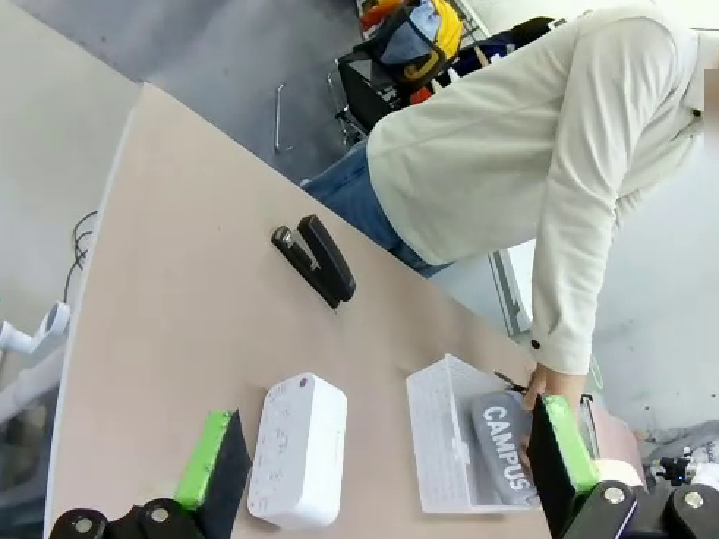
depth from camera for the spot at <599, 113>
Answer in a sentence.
The depth is 64.9 centimetres.
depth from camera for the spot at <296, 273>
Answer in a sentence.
The depth is 63.8 centimetres.
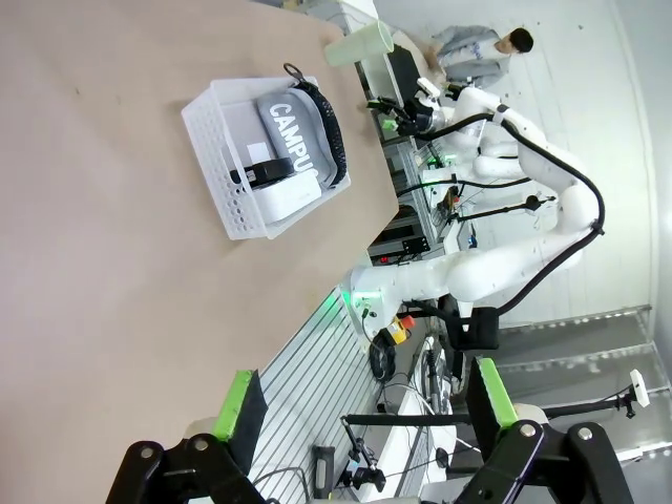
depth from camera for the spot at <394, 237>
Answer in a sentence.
The depth is 219.9 centimetres.
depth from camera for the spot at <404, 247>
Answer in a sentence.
The depth is 215.8 centimetres.
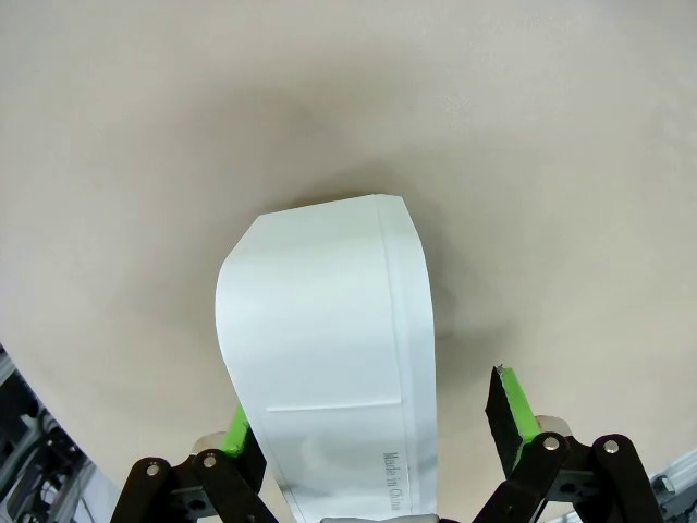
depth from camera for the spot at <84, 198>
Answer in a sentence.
The depth is 13.7 centimetres.
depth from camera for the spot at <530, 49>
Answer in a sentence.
The depth is 11.3 centimetres.
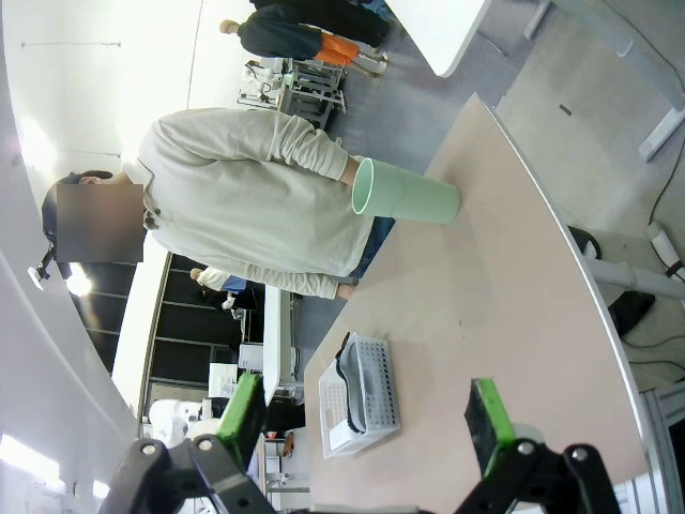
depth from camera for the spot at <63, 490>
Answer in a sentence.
The depth is 196.3 centimetres.
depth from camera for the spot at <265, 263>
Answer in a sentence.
The depth is 102.9 centimetres.
